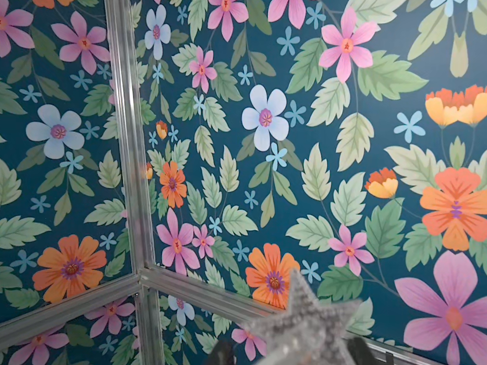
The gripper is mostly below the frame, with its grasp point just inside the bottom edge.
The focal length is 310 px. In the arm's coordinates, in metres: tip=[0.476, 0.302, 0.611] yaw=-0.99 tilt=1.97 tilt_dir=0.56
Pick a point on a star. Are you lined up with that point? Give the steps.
Star: at (314, 322)
Where the gripper would land if lowered straight down: (283, 354)
Offset right in the picture ~ 0.010 m
Offset up in the picture ~ -0.007 m, after correcting for the viewing angle (in raw pixels, the point is above the landing spot)
Picture right, in the arm's axes = (cos(yaw), sin(yaw)) = (cos(-0.99), sin(-0.99)) = (0.549, -0.836)
Picture up, in the arm's axes = (-sin(yaw), cos(yaw)) = (0.836, 0.549)
Move = offset right * picture right + offset up * picture up = 0.010 * (0.549, -0.836) + (-0.007) * (0.836, 0.549) = (0.000, -0.012) m
Target = tip + move = (0.476, 0.302) + (0.000, -0.012) = (0.476, 0.290) m
Length of the move = sqrt(0.000**2 + (-0.012)**2) = 0.012 m
Lined up (within 0.02 m)? 0.012 < 0.02, so yes
